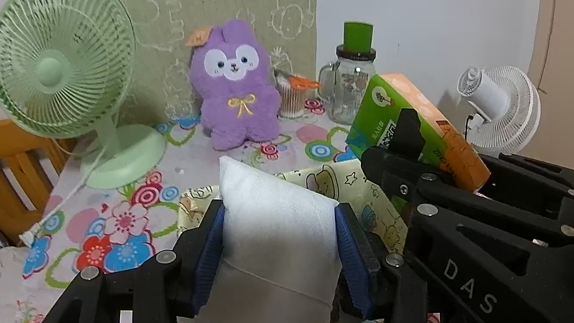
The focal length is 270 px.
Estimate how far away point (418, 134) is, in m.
0.10
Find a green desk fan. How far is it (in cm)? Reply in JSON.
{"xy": [62, 69], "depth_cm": 21.2}
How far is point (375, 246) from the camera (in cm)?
8.0
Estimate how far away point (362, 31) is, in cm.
40.2
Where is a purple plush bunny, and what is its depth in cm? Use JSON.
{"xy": [234, 86], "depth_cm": 40.5}
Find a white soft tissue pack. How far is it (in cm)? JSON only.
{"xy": [275, 268], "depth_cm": 9.0}
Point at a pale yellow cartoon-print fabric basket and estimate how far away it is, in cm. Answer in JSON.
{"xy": [379, 203], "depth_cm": 24.5}
